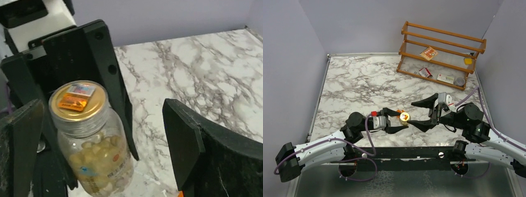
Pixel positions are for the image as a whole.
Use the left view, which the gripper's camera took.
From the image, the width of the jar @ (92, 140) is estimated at 4.9 cm.
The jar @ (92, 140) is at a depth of 16.7 cm.
